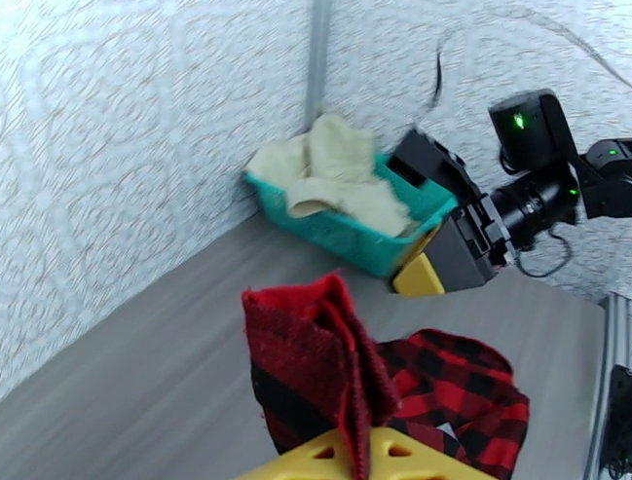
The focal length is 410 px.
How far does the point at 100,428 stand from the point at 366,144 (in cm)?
71.2

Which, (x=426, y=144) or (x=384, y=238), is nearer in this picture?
(x=426, y=144)

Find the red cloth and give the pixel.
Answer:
[334, 355]

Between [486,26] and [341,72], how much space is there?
31.3 centimetres

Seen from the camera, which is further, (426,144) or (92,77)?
(92,77)

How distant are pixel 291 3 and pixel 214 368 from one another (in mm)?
679

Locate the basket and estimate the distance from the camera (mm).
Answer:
(353, 240), 675 mm

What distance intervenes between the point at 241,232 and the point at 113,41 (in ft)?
1.528

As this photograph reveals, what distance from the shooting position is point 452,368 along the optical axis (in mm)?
522

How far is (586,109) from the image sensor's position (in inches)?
22.15

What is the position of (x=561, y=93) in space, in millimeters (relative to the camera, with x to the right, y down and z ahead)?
(419, -260, 578)

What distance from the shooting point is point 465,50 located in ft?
2.091

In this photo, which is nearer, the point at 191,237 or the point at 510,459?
the point at 510,459

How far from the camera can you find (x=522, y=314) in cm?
64.3

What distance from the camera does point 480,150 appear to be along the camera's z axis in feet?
2.361

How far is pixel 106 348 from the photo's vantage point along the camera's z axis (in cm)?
53.6

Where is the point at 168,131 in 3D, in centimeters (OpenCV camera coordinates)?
(-23.9, -17.4, 61.1)

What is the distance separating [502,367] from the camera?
530 mm

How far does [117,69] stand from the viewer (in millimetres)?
482
